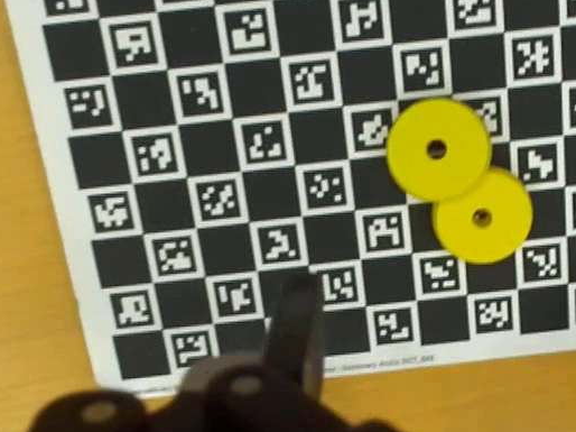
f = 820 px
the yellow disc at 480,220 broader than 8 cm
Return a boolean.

false

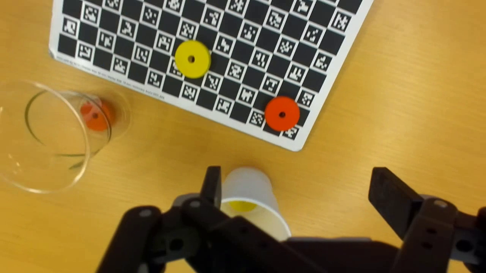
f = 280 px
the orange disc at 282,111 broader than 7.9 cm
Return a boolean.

false

